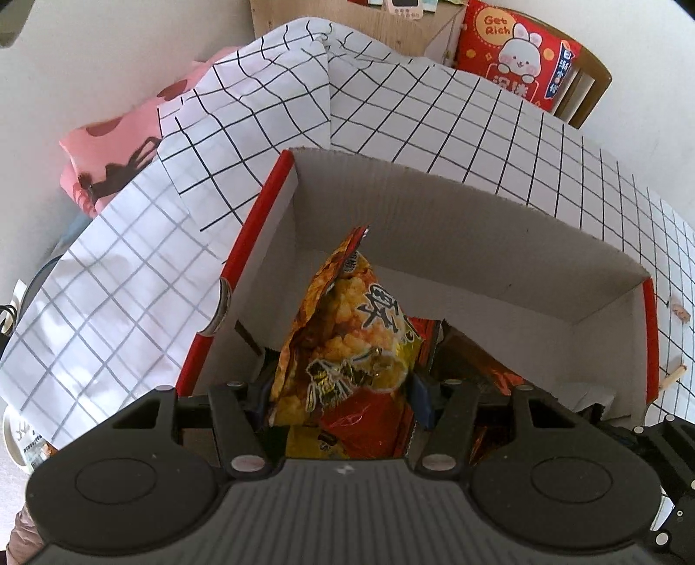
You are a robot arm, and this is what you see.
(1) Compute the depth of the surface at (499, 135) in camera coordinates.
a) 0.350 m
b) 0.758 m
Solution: a)
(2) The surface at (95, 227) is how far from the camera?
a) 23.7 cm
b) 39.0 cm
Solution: a)
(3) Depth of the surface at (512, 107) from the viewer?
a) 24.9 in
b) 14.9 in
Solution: b)
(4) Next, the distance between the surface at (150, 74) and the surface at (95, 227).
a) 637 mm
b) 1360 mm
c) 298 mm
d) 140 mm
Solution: c)
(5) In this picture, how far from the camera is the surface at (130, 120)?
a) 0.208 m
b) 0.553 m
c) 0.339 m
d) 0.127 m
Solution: c)
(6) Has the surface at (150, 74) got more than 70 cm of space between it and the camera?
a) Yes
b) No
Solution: b)
